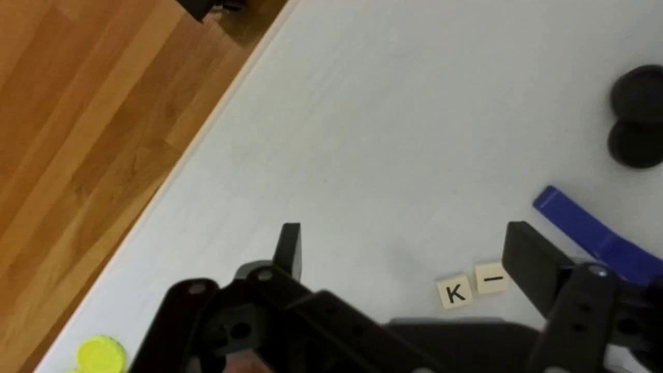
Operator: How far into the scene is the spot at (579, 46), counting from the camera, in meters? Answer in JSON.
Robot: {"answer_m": 0.198}
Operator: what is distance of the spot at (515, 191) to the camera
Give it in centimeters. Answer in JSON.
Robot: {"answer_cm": 21.6}
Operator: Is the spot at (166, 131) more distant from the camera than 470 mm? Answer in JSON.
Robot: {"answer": true}
